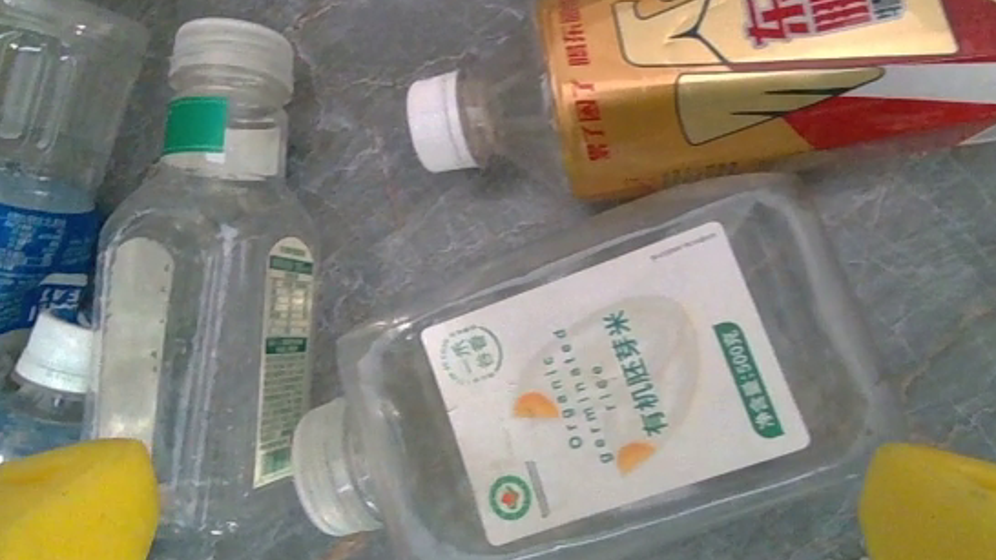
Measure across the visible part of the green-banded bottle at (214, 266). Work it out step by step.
Physical span ≈ 16.1 cm
Edges: (195, 534), (232, 19)
Apparent span = √((232 − 195)² + (534 − 19)²) = 516 px
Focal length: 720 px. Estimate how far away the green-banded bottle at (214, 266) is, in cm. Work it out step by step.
Distance from the camera = focal length × physical span / apparent span = 720 × 16.1 / 516 = 22.5 cm
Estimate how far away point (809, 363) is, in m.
0.18
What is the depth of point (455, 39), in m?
0.27
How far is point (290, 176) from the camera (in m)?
0.27
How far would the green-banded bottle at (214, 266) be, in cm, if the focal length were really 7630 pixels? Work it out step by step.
Distance from the camera = focal length × physical span / apparent span = 7630 × 16.1 / 516 = 238.1 cm
